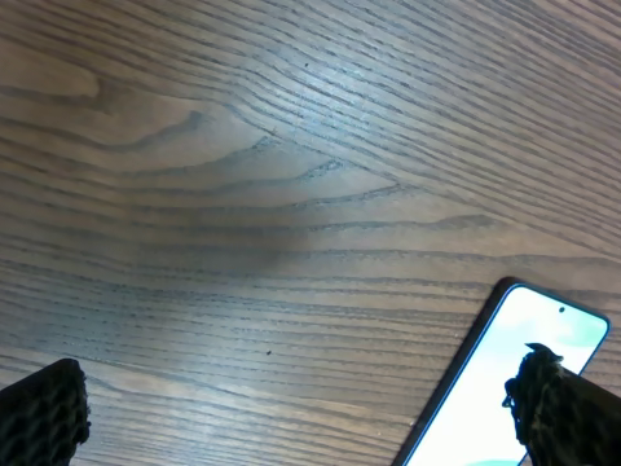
Prompt: Estimate the real-world distance between the surface at (560, 140) and the surface at (393, 366). Measure in m. Answer in a sentence.
Response: It's about 0.142 m.

Prompt: Estimate the real-world distance between the surface at (467, 206) and the surface at (519, 339). Measure in m. Answer in a sentence.
Response: It's about 0.082 m.

Prompt: Estimate the real-world distance between the surface at (303, 157) and the surface at (515, 167). Measure in m. Answer in a sentence.
Response: It's about 0.106 m.

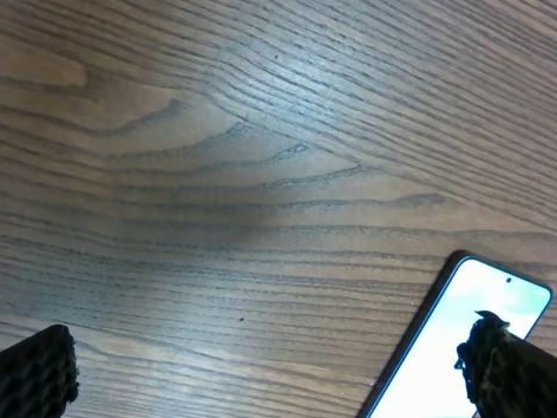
Prompt: Estimate the real-world distance between the surface at (420, 54) and the surface at (349, 402). Measure in m. Answer in a sentence.
Response: It's about 0.205 m.

Prompt: Estimate the real-world distance between the surface at (227, 110) and the surface at (336, 280). Measure in m. Answer in a sentence.
Response: It's about 0.109 m.

Prompt: Estimate the real-world distance between the surface at (158, 121) and the surface at (204, 269). Measure in m. Answer in a sentence.
Response: It's about 0.077 m.

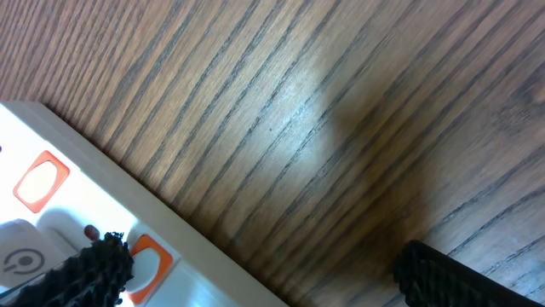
Prompt: Estimate the real-world distance between the surface at (194, 47) and the surface at (329, 221). Measure in m. Answer in a sentence.
Response: It's about 0.086 m.

Prompt: Estimate the real-world distance between the surface at (51, 241) and the surface at (185, 293). Measure in m. Answer in a sentence.
Response: It's about 0.049 m.

Prompt: Estimate the real-world distance between the surface at (506, 87) and the surface at (335, 60). Measure in m. Answer in a sentence.
Response: It's about 0.053 m.

